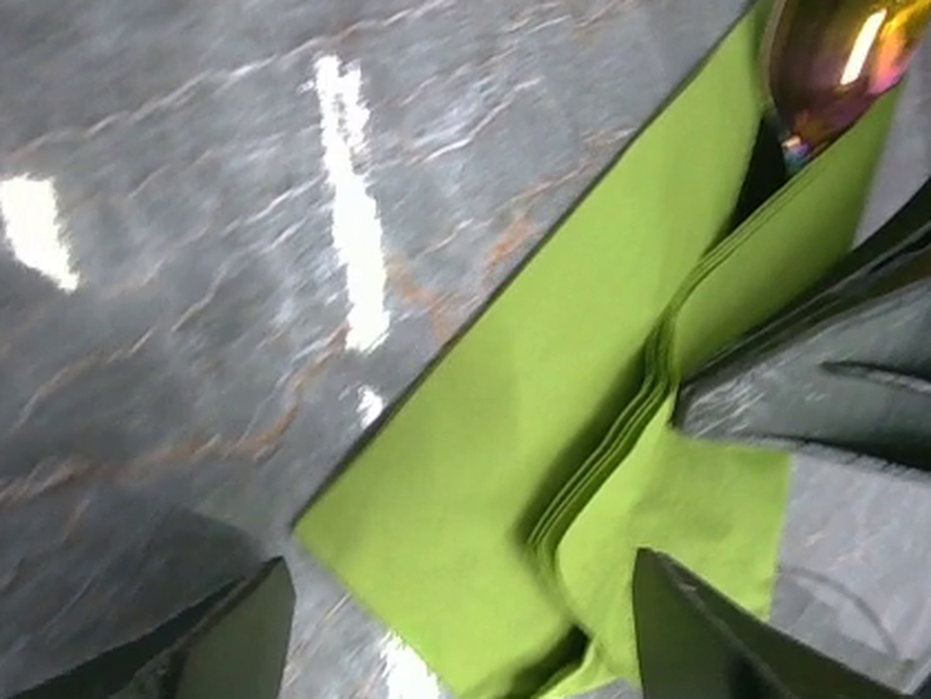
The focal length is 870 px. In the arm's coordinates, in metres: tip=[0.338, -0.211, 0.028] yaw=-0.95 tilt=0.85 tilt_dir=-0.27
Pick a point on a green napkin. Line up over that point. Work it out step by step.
Green napkin: pixel (478, 520)
Where the gripper would land: (373, 531)
Offset right in the picture ~ 0.028 m
Offset up in the picture ~ -0.006 m
Picture right, in the arm's axes = (cos(yaw), sin(yaw)) = (cos(-0.95), sin(-0.95)) = (0.582, -0.813)
Picture up, in the arm's axes = (-sin(yaw), cos(yaw)) = (0.813, 0.582)
Move = offset right * picture right + offset up * picture up = 0.028 * (0.582, -0.813) + (-0.006) * (0.813, 0.582) = (0.011, -0.026) m
Target = tip + move = (0.338, -0.211) + (0.011, -0.026) = (0.349, -0.237) m
Length of the move = sqrt(0.011**2 + (-0.026)**2) = 0.028 m
Lined up to begin with (within 0.02 m)? 0.028 >= 0.02, so no
